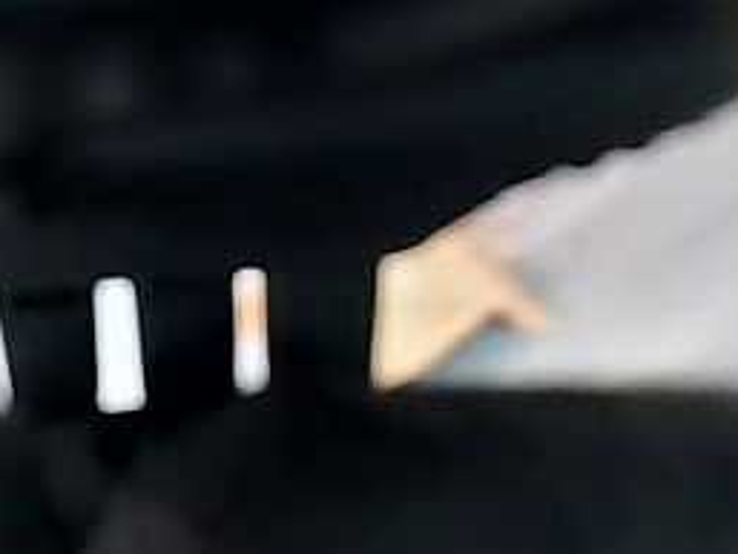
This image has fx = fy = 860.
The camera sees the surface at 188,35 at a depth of 0.063 meters.
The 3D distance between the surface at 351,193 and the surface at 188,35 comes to 0.026 meters.
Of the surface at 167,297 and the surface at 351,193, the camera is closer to the surface at 351,193.
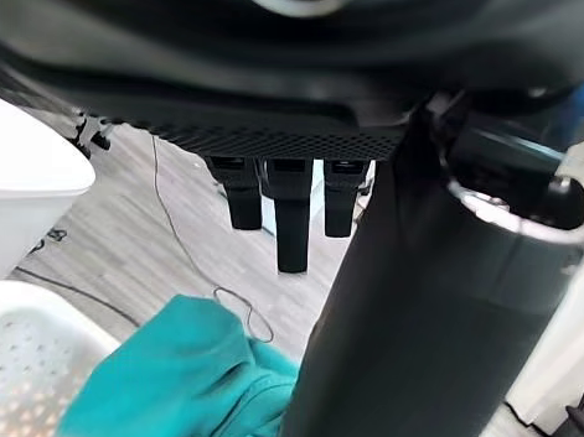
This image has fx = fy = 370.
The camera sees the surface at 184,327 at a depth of 0.182 meters.
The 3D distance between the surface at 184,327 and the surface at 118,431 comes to 0.050 meters.
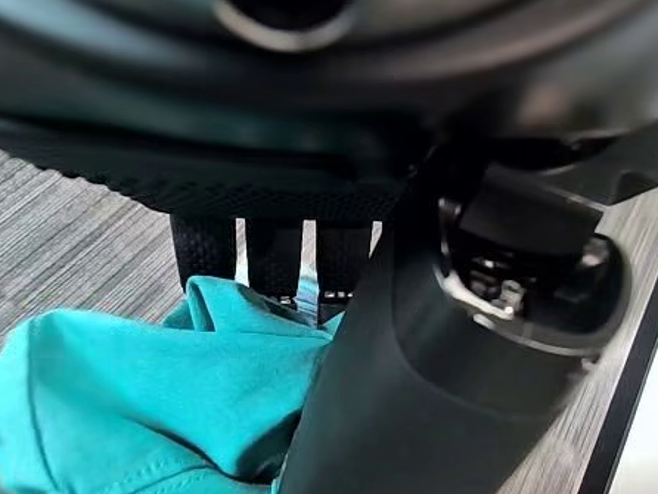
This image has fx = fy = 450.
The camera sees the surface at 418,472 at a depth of 0.072 meters.
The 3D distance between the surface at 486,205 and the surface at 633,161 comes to 0.025 meters.
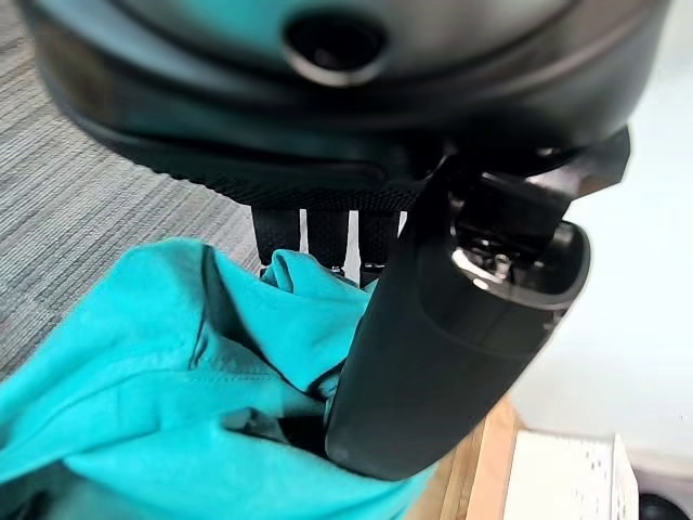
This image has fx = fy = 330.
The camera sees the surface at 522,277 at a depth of 0.066 meters.
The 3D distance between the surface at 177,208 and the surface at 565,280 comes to 0.723 meters.
